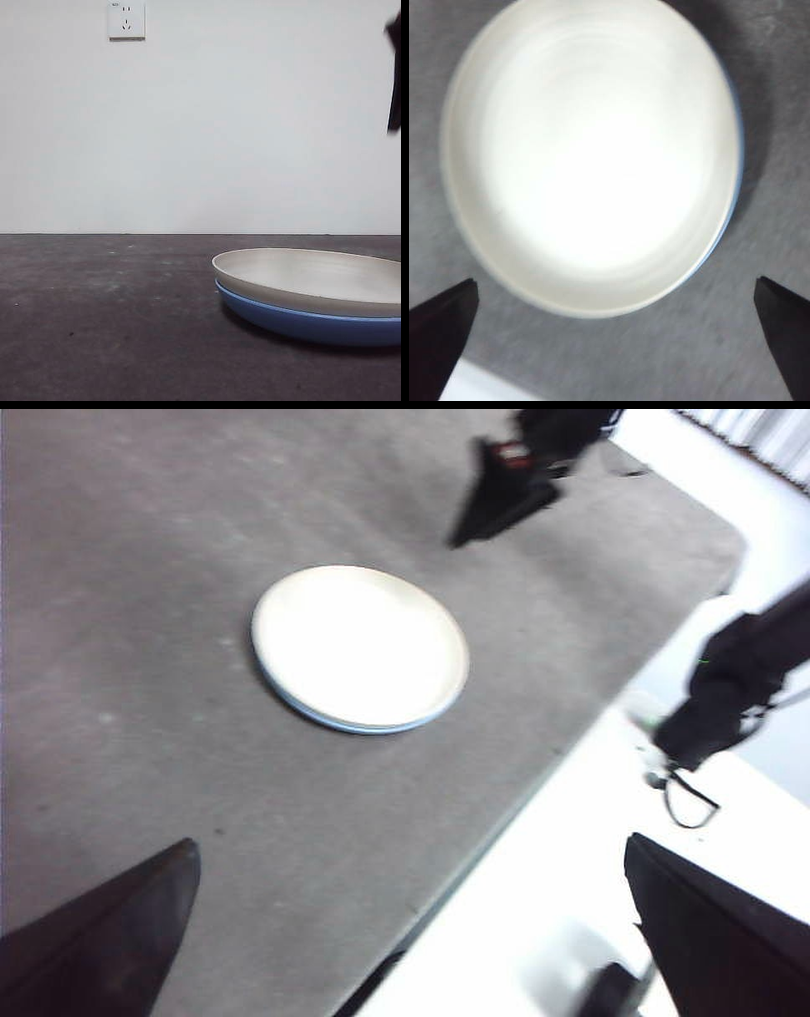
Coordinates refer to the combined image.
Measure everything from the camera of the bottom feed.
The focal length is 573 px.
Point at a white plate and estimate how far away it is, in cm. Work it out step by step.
Position in the image: (360, 646)
Edges: (252, 615), (463, 685)
Span in the image = √((463 − 252)² + (685 − 615)²) = 222 px
True span ≈ 20.9 cm
Depth = focal length × true span ÷ span in the image = 573 × 20.9 ÷ 222 = 53.9 cm
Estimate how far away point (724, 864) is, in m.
0.539
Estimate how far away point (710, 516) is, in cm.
92.8
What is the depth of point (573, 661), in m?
0.653
